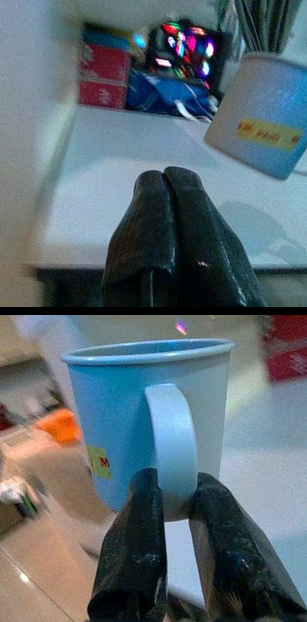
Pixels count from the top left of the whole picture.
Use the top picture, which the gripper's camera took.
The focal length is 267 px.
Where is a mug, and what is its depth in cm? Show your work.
Position in the image: (273, 113)
Edges: (249, 166), (300, 64)
Size in the image = sqrt((300 - 249)^2 + (166 - 64)^2) = 114 px
True size ≈ 8.4 cm
Distance from the camera = focal length * true size / size in the image = 267 * 8.4 / 114 = 19.7 cm
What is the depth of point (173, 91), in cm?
90.8
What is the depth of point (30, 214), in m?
0.280
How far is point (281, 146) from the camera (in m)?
0.208
